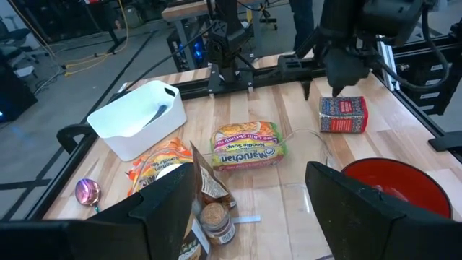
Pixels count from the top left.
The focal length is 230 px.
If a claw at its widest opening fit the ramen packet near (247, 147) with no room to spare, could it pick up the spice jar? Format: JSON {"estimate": "yes"}
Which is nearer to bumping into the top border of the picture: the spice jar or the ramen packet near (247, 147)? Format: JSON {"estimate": "the ramen packet"}
